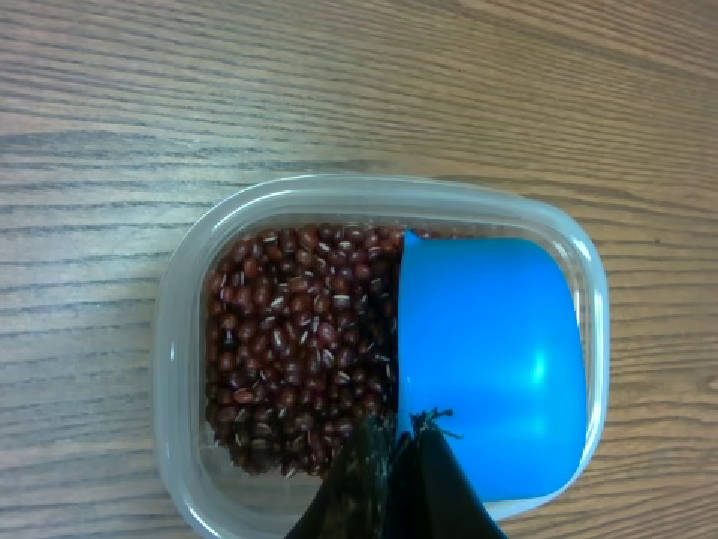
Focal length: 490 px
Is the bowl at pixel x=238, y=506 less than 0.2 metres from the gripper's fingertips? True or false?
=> true
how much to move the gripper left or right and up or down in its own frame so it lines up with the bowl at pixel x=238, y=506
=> 0.051 metres left, 0.055 metres down
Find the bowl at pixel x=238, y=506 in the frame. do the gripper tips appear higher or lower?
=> higher
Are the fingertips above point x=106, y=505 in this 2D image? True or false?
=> true
